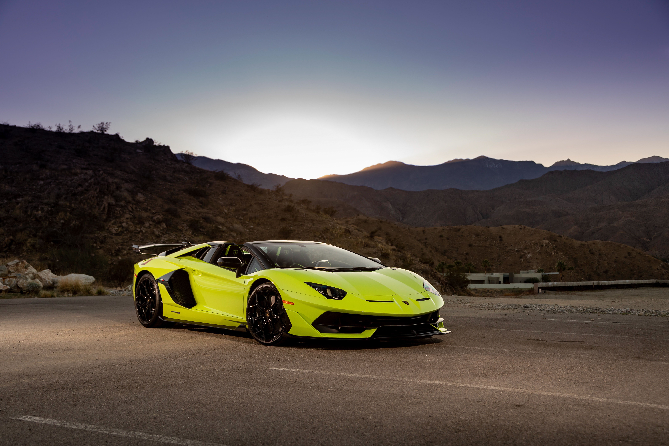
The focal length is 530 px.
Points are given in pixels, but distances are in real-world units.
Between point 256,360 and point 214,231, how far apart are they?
107 feet

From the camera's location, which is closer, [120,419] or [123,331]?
[120,419]

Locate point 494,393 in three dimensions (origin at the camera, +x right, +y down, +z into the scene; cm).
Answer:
(132, 140, 432)

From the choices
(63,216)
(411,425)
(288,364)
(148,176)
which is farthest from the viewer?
(148,176)

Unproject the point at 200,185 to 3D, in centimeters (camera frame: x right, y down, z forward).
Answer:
(-1192, -335, 4688)

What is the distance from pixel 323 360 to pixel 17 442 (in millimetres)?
3163

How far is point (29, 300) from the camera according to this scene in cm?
1417

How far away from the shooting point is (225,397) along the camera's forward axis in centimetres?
427

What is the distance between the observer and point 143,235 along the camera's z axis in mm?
33812

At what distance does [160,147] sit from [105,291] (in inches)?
1435

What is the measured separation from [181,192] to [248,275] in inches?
1484

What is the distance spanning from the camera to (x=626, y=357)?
594 centimetres

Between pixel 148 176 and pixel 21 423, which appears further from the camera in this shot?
pixel 148 176

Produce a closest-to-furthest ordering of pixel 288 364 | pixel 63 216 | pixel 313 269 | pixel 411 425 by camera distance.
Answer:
pixel 411 425 → pixel 288 364 → pixel 313 269 → pixel 63 216

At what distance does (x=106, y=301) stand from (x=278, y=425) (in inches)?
479

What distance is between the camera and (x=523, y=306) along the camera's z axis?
15.0 metres

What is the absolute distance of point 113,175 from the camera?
41.0 meters

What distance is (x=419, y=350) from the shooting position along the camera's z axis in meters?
6.50

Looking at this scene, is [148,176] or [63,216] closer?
[63,216]

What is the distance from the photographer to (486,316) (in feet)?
36.1

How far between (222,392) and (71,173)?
39846 mm

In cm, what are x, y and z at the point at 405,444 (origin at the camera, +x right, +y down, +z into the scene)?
(43, 132, 313)

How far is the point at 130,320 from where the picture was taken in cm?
996
